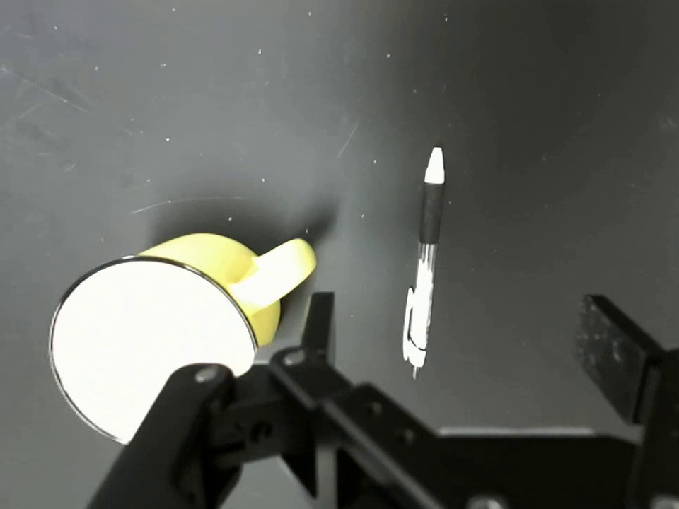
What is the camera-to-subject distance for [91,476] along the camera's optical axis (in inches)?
14.28

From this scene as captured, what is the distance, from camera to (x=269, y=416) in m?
0.114

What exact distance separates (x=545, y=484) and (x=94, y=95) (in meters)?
0.303

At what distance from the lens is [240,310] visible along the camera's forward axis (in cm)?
22.9

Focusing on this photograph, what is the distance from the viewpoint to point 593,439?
3.67 inches

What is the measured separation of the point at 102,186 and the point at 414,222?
184mm

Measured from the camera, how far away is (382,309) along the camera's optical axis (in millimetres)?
318

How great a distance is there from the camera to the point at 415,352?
323 mm

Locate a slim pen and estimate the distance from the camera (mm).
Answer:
[432, 212], 301 mm

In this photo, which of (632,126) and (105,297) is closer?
(105,297)

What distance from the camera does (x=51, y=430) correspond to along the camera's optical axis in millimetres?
355

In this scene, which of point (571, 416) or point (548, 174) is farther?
point (571, 416)

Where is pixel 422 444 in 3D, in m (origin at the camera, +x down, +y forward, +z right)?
(0.031, 0.083, 0.014)

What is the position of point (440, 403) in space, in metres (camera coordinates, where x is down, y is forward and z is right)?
(0.096, 0.332, 0.065)

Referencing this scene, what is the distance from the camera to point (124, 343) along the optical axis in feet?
0.780

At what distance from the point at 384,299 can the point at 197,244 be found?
114mm

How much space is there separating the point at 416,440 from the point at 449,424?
270 millimetres

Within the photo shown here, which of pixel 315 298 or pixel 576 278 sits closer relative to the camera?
pixel 315 298
